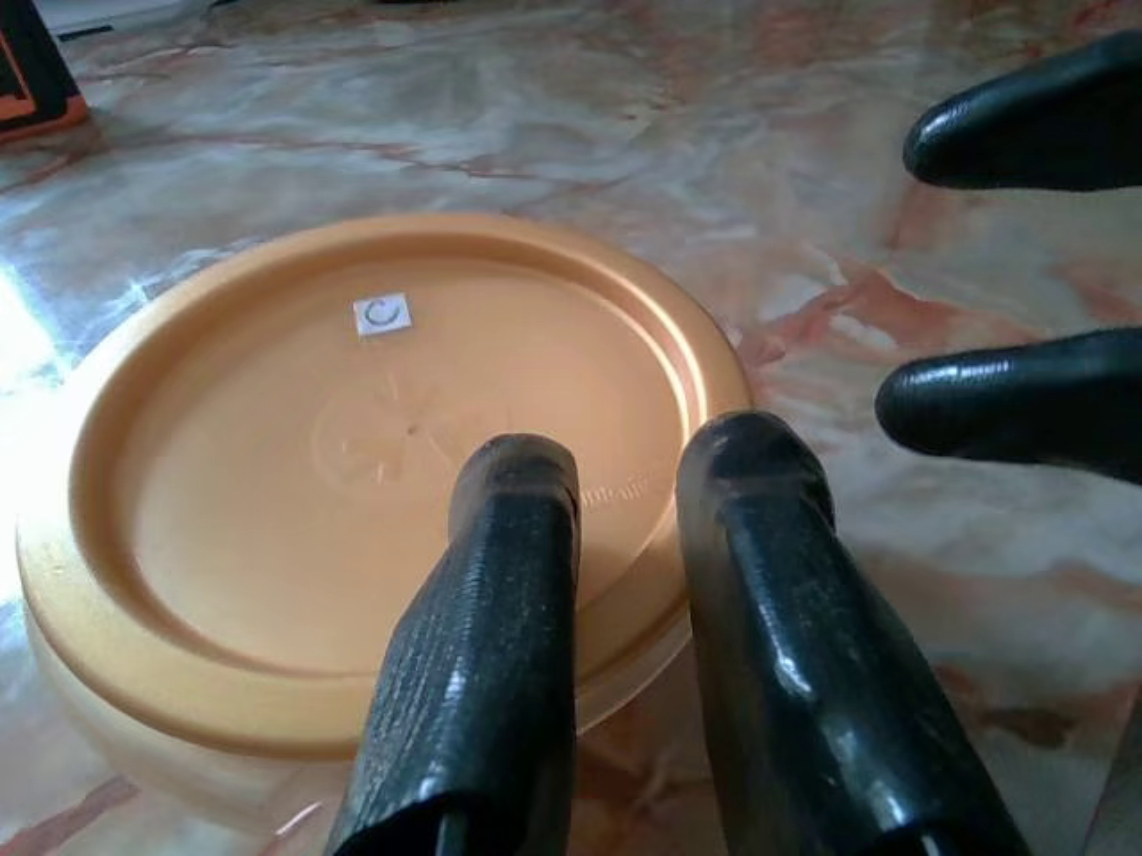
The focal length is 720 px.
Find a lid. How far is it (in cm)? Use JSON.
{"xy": [304, 448], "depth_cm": 13.3}
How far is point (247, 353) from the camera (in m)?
0.149
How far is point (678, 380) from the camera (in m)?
0.140
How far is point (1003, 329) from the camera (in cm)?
23.0
